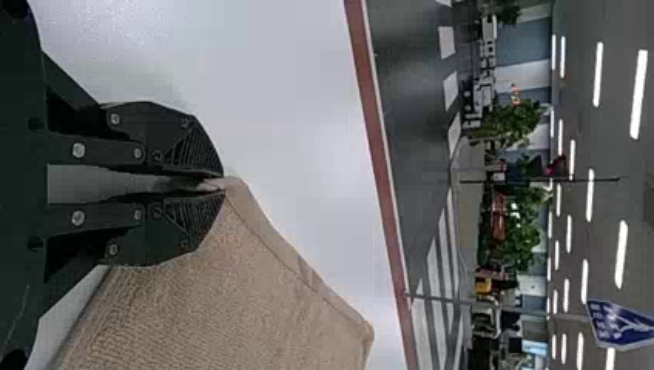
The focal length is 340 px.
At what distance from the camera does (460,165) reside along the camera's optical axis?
6.30m

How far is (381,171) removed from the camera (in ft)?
9.54

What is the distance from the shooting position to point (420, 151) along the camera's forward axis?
3942 mm

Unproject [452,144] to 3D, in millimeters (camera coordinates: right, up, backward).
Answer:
(2157, 679, -5731)

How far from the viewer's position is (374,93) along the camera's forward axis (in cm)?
268.7

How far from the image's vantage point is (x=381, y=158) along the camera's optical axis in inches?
112.57

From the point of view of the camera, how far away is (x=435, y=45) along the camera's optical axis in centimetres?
476.3

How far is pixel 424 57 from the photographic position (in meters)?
4.22

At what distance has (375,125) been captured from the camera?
107.30 inches

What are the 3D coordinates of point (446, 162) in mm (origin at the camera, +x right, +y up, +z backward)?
(1876, 330, -5247)

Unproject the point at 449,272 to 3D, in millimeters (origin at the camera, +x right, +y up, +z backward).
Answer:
(1948, -1411, -5300)

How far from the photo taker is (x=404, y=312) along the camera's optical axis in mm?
3406
